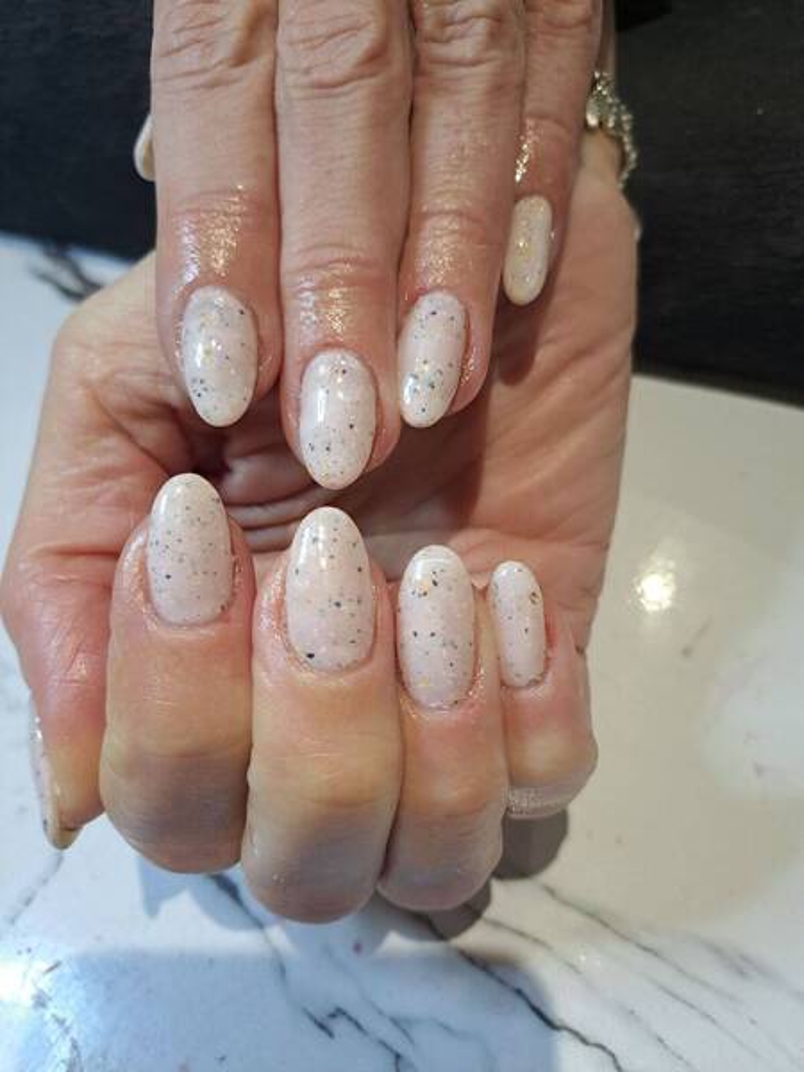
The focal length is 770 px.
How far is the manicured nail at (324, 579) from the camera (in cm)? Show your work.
Edges: (328, 507), (327, 672)
True size ≈ 2.5 cm
Apparent size = √((328 - 327)² + (672 - 507)²) = 165 px
Depth = focal length · true size / apparent size = 770 · 2.5 / 165 = 11.7 cm
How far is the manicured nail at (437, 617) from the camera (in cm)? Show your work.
Edges: (437, 545), (437, 709)
True size ≈ 2.5 cm
Apparent size = 709 - 545 = 164 px
Depth = focal length · true size / apparent size = 770 · 2.5 / 164 = 11.7 cm
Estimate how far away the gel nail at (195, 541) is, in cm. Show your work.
Edges: (187, 474), (187, 627)
True size ≈ 2.3 cm
Apparent size = 627 - 474 = 153 px
Depth = focal length · true size / apparent size = 770 · 2.3 / 153 = 11.6 cm
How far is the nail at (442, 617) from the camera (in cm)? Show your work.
Edges: (437, 545), (437, 709)
True size ≈ 2.5 cm
Apparent size = 709 - 545 = 164 px
Depth = focal length · true size / apparent size = 770 · 2.5 / 164 = 11.7 cm
